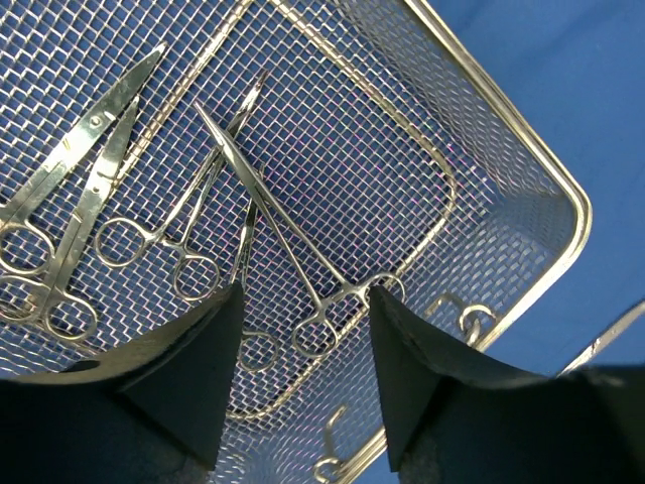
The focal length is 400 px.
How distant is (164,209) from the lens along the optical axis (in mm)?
202

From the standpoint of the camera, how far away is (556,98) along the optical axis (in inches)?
8.68

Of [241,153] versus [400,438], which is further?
[241,153]

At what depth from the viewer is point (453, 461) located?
2.36 inches

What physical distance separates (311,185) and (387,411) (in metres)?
0.132

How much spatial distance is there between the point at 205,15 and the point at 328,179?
3.71 inches

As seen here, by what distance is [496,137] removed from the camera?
169mm

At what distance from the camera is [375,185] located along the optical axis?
8.57 inches

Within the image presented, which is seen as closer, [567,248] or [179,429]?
[179,429]

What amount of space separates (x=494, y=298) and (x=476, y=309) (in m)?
0.012

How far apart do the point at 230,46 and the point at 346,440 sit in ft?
0.680

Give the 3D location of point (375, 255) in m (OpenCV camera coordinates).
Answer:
(0.032, 0.005, 0.234)

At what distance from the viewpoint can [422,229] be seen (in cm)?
23.3

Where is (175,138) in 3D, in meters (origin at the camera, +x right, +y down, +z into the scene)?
(-0.070, -0.053, 0.192)

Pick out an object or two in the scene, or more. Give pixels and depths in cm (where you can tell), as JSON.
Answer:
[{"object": "rectangular silver wire-mesh tray", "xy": [403, 101]}, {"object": "long slender steel forceps", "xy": [264, 196], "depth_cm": 20.2}]

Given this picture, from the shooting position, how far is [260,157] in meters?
0.202

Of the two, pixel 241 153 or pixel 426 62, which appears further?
pixel 241 153

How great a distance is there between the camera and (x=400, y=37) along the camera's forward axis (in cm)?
16.0
